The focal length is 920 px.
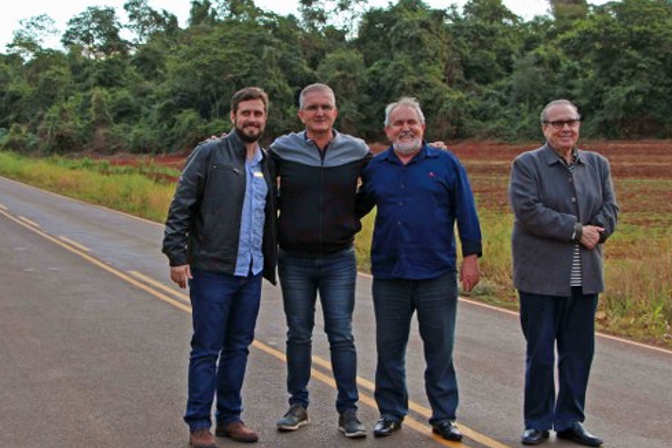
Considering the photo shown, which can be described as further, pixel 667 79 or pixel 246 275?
pixel 667 79

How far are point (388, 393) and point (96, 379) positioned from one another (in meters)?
2.57

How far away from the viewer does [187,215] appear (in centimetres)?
547

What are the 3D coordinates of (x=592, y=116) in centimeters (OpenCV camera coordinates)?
(1617, -683, 5933)

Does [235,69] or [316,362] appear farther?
[235,69]

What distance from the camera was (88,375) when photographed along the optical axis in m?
7.25

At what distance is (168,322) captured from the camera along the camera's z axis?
9.68 m

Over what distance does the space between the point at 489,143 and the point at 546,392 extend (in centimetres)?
5666

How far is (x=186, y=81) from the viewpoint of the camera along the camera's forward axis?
68.8 m

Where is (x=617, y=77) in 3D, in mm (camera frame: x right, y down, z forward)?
(17378, -9073, 58207)

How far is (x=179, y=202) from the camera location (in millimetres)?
5410

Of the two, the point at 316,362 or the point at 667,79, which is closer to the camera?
the point at 316,362

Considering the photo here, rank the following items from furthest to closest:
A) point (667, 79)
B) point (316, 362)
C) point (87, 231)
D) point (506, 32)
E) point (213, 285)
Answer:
point (506, 32)
point (667, 79)
point (87, 231)
point (316, 362)
point (213, 285)

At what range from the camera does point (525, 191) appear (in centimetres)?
557

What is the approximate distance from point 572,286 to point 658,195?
24612mm

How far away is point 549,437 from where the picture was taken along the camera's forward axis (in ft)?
18.9

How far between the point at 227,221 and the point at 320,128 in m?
0.79

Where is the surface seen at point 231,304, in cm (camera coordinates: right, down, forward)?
(-64, 49, 560)

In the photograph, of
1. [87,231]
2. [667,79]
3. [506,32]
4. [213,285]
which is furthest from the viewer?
[506,32]

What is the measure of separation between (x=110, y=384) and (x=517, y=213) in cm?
339

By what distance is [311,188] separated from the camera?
5.58m

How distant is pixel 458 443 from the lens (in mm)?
5612

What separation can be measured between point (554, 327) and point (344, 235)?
1389 millimetres
